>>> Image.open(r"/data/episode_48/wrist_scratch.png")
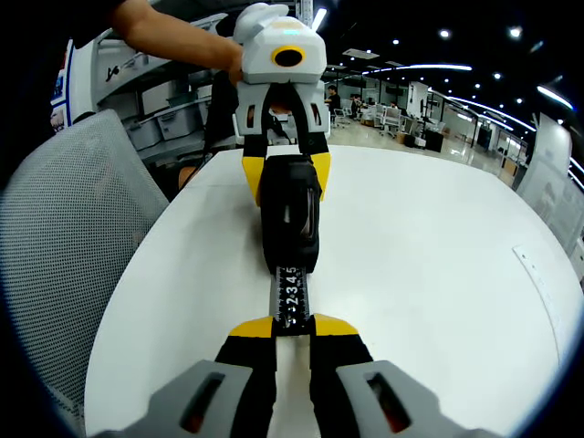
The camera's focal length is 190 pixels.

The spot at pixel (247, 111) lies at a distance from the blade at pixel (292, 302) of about 7 inches.
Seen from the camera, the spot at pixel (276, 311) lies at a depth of 5 inches.
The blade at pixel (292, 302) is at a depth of 5 inches.
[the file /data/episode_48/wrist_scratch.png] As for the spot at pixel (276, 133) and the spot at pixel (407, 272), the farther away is the spot at pixel (276, 133).
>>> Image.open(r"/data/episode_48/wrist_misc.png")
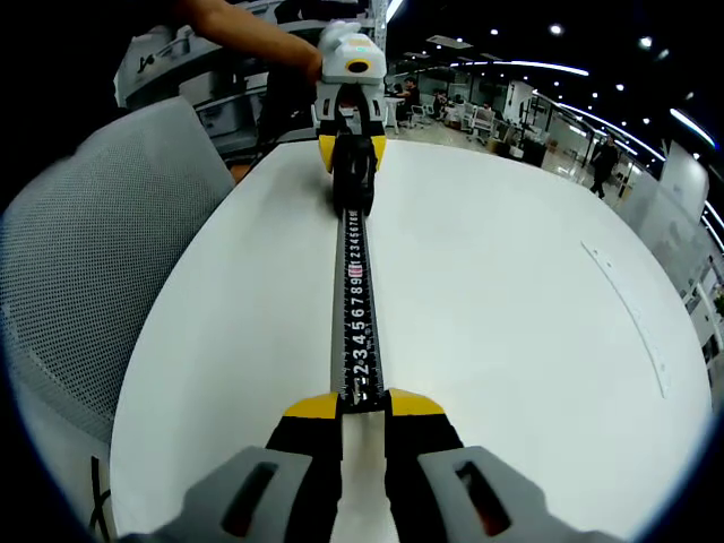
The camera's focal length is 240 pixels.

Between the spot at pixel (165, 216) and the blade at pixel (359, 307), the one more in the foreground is the blade at pixel (359, 307).
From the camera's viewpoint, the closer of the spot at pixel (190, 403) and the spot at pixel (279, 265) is the spot at pixel (190, 403).
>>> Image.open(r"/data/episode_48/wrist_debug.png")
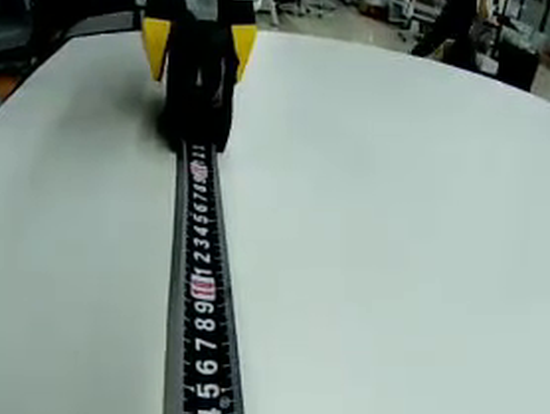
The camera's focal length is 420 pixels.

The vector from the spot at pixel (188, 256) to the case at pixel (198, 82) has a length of 5 inches.
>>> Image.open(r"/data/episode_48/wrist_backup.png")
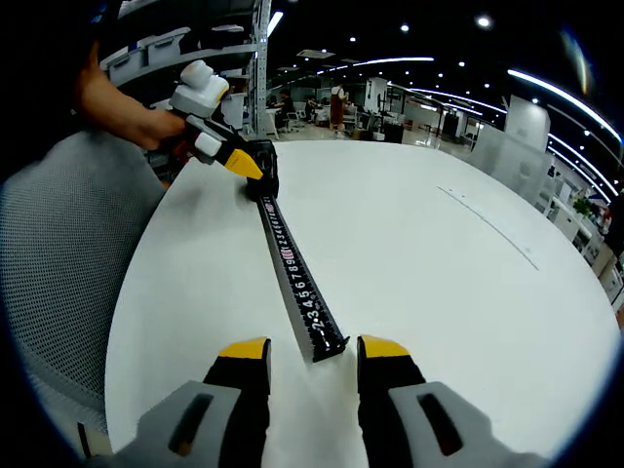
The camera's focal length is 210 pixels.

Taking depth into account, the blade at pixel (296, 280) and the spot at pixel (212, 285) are 3 inches apart.
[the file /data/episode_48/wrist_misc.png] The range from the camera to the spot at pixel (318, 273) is 8 inches.
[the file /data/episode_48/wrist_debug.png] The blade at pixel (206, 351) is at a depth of 6 inches.
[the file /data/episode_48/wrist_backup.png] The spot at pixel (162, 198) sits 13 inches from the camera.
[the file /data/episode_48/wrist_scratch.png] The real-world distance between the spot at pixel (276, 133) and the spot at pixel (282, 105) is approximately 34 inches.
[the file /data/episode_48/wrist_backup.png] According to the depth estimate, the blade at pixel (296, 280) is 7 inches from the camera.
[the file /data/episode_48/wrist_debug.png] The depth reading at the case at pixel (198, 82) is 10 inches.
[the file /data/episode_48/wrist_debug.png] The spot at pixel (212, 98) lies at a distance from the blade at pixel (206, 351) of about 7 inches.
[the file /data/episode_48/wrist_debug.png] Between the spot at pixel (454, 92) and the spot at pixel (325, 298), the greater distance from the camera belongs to the spot at pixel (454, 92).
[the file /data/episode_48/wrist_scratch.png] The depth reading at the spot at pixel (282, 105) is 7 inches.
